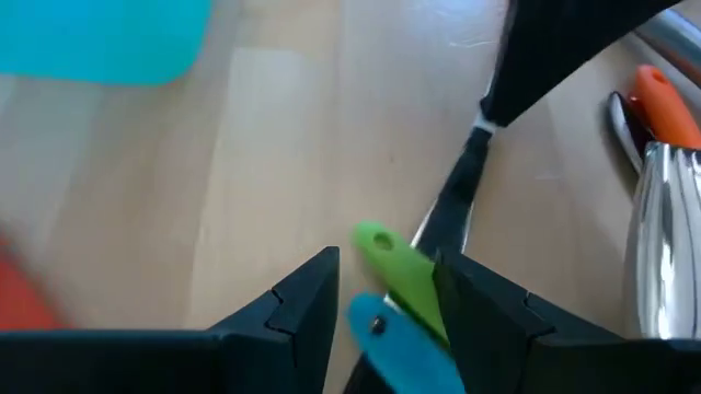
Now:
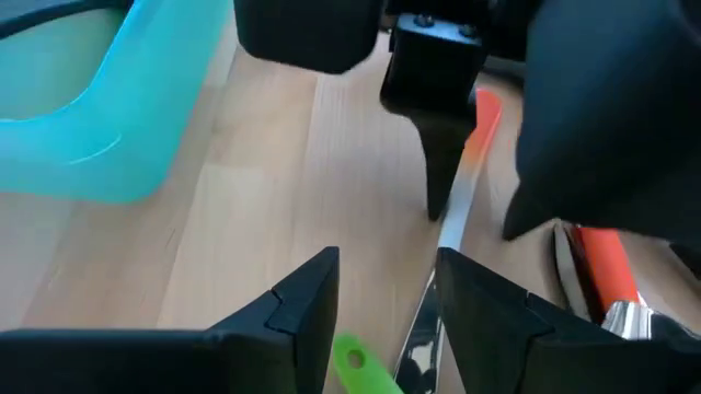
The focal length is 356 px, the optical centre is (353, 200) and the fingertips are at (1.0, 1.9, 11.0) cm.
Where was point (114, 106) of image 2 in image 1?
out of view
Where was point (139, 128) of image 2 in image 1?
out of view
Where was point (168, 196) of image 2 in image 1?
[197, 85]
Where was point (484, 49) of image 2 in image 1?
out of view
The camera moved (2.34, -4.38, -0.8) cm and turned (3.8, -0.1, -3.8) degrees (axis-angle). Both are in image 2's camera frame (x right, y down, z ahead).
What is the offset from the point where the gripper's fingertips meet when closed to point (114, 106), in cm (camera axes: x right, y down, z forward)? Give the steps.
Match in image 1: out of view, so can't triangulate
Estimated depth ≈ 11.4 cm
Right of the camera ≈ -7.8 cm
Down from the camera ≈ -3.1 cm
From the fingertips = (right, down, depth) - fingertips = (-7.8, -3.1, 11.4) - (1.0, 1.9, 11.0) = (-8.8, -5.0, 0.4) cm
Between the fingers? no
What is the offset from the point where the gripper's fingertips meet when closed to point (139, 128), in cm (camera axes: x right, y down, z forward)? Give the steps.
Match in image 1: out of view, so can't triangulate
Estimated depth ≈ 13.2 cm
Right of the camera = (x - centre x) · depth / focal length = (139 - 353) · 13.2 / 356 = -7.9 cm
Down from the camera = (y - centre y) · depth / focal length = (128 - 200) · 13.2 / 356 = -2.7 cm
From the fingertips = (right, down, depth) - fingertips = (-7.9, -2.7, 13.2) - (1.0, 1.9, 11.0) = (-8.9, -4.6, 2.2) cm
Between the fingers? no
